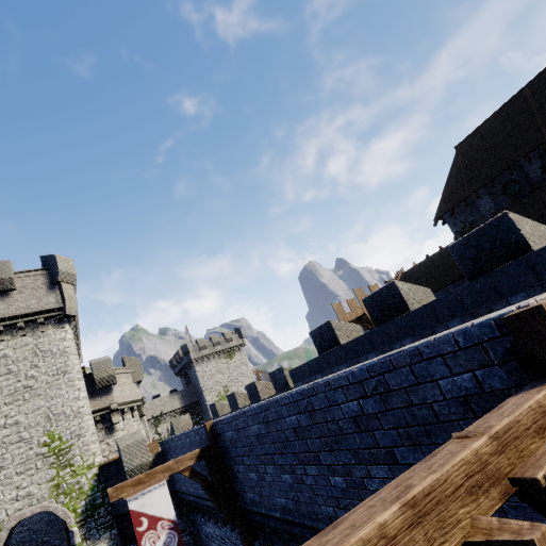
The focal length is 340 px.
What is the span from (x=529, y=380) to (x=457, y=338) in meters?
0.71

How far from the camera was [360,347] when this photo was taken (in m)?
9.92

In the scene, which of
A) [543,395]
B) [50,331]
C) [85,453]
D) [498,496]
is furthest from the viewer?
[50,331]

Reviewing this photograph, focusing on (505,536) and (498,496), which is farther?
(498,496)

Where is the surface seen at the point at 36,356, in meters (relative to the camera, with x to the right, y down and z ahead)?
(-13.42, 4.74, 17.99)

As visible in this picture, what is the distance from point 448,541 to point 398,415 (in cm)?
303

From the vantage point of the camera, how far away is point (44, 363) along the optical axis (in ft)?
59.0

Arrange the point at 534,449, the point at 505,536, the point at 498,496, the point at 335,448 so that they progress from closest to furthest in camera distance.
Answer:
the point at 505,536 → the point at 498,496 → the point at 534,449 → the point at 335,448

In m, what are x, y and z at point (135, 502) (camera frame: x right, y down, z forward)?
(-3.75, 6.29, 8.58)

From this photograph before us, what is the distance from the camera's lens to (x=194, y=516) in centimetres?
1666

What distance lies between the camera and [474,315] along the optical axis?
728 centimetres

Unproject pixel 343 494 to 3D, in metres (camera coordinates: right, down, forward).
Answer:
(1.21, 3.88, 5.78)

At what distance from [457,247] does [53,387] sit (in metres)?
20.2

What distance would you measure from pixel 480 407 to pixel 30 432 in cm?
2059

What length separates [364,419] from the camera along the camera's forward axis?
201 inches

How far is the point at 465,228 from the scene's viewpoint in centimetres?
3156

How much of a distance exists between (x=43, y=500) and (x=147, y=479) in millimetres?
11114

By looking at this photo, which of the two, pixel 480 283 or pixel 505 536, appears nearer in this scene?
pixel 505 536

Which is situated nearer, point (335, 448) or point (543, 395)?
point (543, 395)

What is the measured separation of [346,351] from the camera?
34.1 feet

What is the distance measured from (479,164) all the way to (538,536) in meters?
34.9

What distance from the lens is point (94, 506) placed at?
15966mm

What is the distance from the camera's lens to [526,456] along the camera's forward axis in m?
2.26
